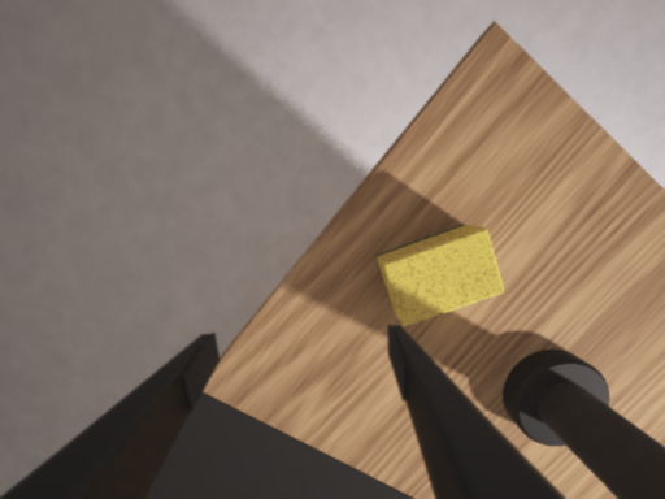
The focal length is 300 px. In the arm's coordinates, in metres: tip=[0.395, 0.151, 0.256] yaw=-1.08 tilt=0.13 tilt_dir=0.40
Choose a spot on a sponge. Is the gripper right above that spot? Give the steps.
Sponge: at (439, 273)
Spot straight below the gripper: (319, 247)
Gap right in the image: about 0.095 m
Gap up in the image: about -0.020 m
Image right, in the arm's axes = (cos(yaw), sin(yaw)) = (cos(-1.08), sin(-1.08)) = (0.471, -0.882)
Image up, in the arm's axes = (-sin(yaw), cos(yaw)) = (0.882, 0.471)
Move = gap right * image right + gap up * image up = 0.095 * (0.471, -0.882) + (-0.020) * (0.882, 0.471) = (0.027, -0.093) m
New position = tip + move = (0.395, 0.151) + (0.027, -0.093) = (0.422, 0.058) m
Distance to move = sqrt(0.027^2 + (-0.093)^2) = 0.097 m
Lined up (within 0.02 m)? 0.097 >= 0.02, so no
